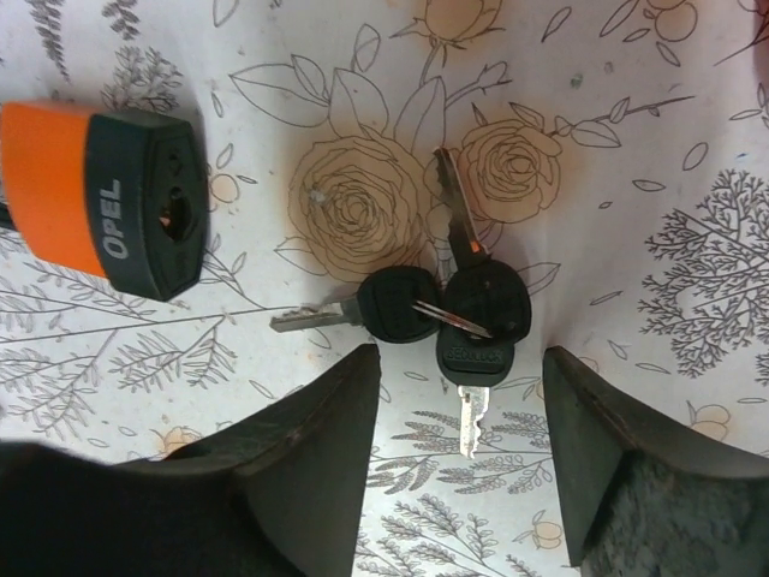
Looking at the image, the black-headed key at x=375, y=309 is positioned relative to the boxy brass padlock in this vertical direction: down.
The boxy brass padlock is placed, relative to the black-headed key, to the left in this shot.
